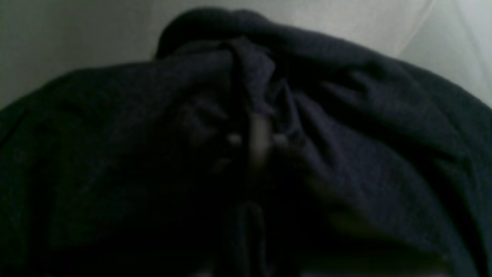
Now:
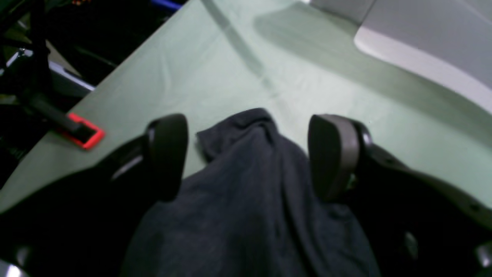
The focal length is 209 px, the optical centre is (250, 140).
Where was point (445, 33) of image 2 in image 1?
out of view
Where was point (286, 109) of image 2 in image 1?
out of view
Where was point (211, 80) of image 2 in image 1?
out of view
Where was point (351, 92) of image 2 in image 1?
out of view
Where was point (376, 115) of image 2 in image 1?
out of view
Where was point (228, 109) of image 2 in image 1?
out of view
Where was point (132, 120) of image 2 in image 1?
out of view
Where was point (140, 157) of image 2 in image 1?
on the gripper
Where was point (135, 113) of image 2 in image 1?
out of view
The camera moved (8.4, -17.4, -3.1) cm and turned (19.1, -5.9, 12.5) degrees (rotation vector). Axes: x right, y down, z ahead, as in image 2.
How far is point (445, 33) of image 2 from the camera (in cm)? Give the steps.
Same point in image 1: out of view, so can't triangulate
Depth by eye ≈ 33.0 cm
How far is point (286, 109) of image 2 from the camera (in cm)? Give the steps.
Same point in image 1: out of view, so can't triangulate
Depth by eye ≈ 30.7 cm
